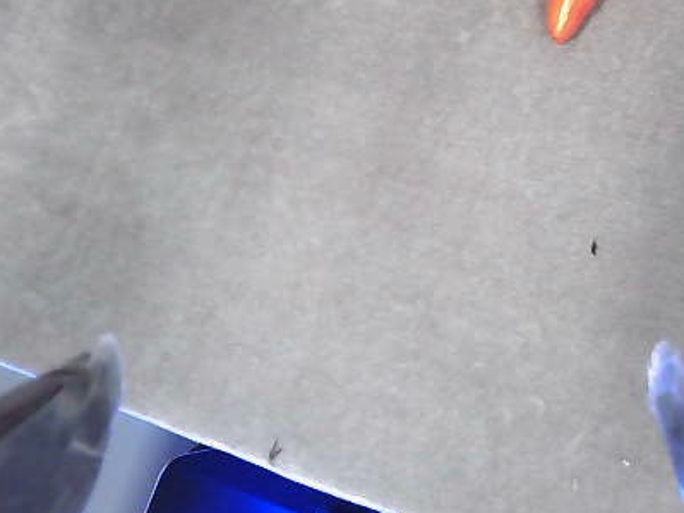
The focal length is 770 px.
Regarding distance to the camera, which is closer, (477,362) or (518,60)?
(477,362)

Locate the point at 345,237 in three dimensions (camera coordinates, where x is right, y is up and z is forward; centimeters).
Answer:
(0.2, 0.9, 35.5)

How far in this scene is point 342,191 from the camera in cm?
36.0

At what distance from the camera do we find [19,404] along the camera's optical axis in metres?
0.108

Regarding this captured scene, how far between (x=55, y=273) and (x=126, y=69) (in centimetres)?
11.1

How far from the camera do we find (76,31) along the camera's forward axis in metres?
0.424

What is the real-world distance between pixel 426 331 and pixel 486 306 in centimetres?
2.8

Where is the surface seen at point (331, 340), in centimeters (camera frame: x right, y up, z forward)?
(-0.4, -3.7, 34.7)

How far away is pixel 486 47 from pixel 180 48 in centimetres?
15.8

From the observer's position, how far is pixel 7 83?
0.430 metres

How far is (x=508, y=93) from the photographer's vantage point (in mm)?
345

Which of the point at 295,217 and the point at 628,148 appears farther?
the point at 295,217

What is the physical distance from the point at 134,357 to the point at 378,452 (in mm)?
125

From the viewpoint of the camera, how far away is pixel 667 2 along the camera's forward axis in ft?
1.085

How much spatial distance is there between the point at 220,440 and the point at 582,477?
0.512 ft

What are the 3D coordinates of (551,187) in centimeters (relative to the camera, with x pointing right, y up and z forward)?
(9.1, 3.0, 33.1)

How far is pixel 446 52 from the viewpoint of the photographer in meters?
0.358

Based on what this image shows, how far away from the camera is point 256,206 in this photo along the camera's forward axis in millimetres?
372

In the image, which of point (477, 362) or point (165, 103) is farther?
point (165, 103)

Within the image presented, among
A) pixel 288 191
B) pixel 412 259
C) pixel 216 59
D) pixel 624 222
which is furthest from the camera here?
pixel 216 59

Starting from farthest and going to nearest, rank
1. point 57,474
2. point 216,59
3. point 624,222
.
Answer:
point 216,59, point 624,222, point 57,474

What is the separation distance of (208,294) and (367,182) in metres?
0.092

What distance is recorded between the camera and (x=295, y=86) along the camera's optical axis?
1.239 ft
